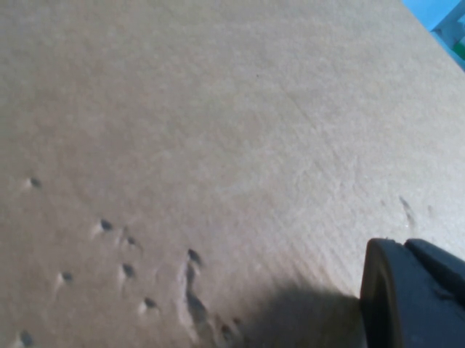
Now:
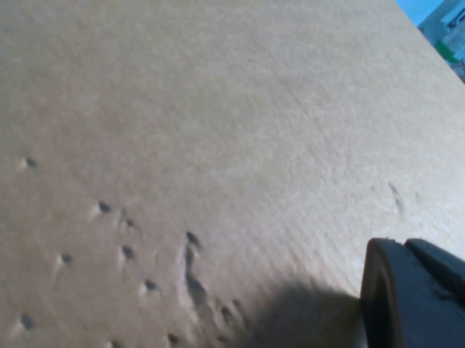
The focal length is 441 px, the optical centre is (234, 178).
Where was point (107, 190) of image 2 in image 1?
[110, 208]
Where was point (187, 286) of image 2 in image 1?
[187, 304]
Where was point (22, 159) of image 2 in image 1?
[27, 179]
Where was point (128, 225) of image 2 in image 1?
[130, 243]
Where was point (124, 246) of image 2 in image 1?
[125, 264]
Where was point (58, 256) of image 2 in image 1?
[59, 274]
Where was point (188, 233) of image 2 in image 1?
[190, 250]
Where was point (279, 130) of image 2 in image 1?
[286, 145]
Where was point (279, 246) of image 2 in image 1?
[283, 263]
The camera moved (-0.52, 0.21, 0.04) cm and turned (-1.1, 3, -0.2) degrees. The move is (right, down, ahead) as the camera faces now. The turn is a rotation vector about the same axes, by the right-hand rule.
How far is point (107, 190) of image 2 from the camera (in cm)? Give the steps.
Same point in image 1: (110, 208)
Lens distortion: small
With the camera's turn undone = (110, 208) rotated by (1.1, -3, 0.2) degrees = (85, 199)
Parallax in x = 85 - 107 = -22 px
Pixels from centre = 85 - 234 = -149 px
Depth = (focal length * move right - pixels from centre * move ahead) / parallax = (441 * (-0.52) - (-149) * 0.04) / (-22) = (-229.32 - (-5.96)) / (-22) = -223.36 / (-22) = 10.2 cm
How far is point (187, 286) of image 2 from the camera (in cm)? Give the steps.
Same point in image 1: (187, 304)
Lens distortion: small
With the camera's turn undone = (187, 304) rotated by (1.1, -3, 0.2) degrees = (163, 296)
Parallax in x = 163 - 187 = -24 px
Pixels from centre = 163 - 234 = -71 px
Depth = (focal length * move right - pixels from centre * move ahead) / parallax = (441 * (-0.52) - (-71) * 0.04) / (-24) = (-229.32 - (-2.84)) / (-24) = -226.48 / (-24) = 9.4 cm
